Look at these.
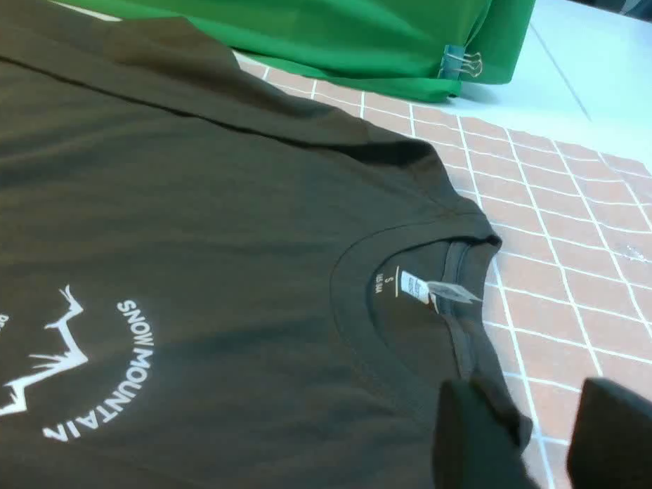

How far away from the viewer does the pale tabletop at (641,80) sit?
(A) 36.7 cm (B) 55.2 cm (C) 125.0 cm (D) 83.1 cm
D

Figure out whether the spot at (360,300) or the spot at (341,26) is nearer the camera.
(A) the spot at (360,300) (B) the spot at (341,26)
A

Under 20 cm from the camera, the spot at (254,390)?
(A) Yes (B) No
B

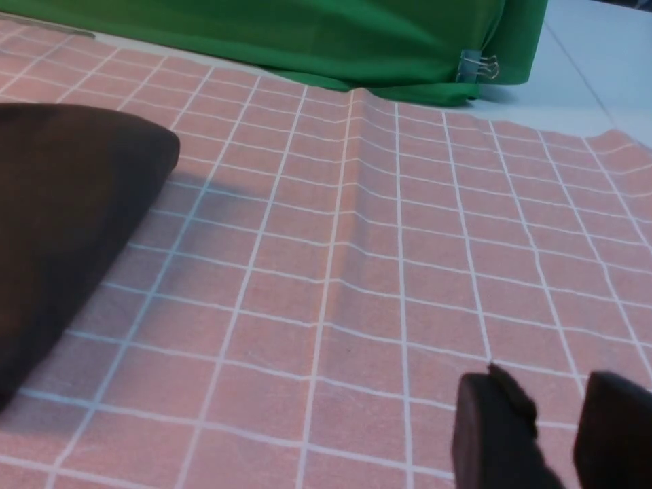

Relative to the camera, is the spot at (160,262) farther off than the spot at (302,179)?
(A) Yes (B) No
B

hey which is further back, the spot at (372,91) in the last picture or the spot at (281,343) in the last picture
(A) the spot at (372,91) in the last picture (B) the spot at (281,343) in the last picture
A

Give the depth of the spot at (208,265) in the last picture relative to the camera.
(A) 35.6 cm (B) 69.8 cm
A

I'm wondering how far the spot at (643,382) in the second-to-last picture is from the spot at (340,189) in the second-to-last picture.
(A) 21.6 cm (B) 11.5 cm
A

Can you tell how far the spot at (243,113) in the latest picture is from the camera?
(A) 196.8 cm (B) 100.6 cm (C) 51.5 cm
C

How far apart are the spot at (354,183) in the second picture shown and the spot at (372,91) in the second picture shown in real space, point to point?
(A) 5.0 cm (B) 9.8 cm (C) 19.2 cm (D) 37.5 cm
C

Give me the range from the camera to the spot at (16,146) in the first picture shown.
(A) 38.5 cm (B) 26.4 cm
A

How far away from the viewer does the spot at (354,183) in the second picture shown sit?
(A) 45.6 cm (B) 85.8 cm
A

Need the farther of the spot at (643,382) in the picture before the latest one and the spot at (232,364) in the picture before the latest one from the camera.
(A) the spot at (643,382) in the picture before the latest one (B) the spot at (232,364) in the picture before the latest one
A

